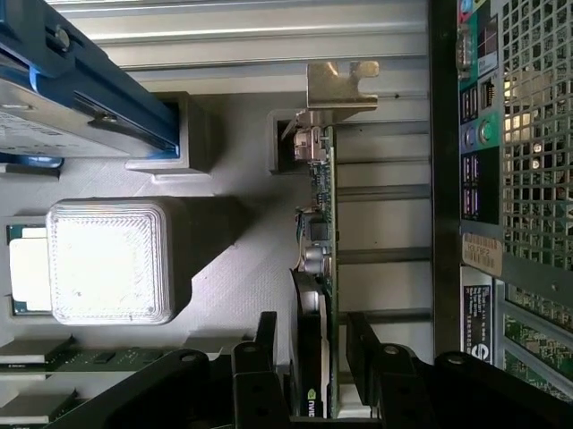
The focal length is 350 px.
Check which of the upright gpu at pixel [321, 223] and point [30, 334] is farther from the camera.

point [30, 334]

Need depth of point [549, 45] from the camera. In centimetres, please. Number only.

12.9

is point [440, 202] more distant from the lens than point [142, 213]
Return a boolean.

True

